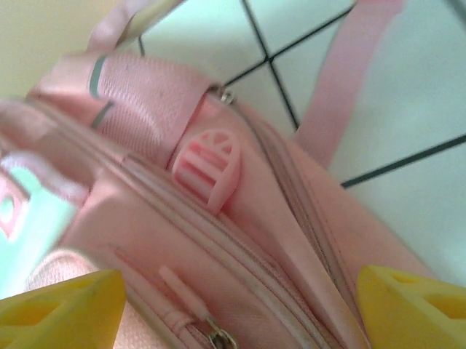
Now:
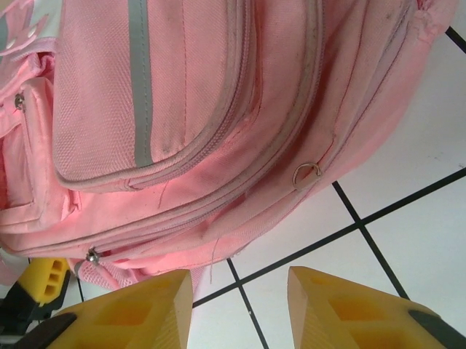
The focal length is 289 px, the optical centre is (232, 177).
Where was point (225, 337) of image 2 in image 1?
out of view
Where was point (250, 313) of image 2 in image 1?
out of view
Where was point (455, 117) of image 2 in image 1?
out of view
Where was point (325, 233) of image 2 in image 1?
out of view
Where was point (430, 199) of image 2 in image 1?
out of view
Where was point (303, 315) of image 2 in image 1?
on the gripper
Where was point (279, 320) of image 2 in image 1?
out of view
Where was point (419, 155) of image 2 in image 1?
out of view
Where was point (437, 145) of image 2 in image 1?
out of view
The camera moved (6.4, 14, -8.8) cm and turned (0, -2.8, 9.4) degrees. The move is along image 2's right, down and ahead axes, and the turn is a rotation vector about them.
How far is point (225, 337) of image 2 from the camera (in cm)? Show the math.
In image 1: out of view, so can't triangulate
Depth by eye ≈ 22.0 cm
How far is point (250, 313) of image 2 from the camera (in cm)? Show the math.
In image 1: out of view, so can't triangulate
Depth by eye ≈ 21.2 cm
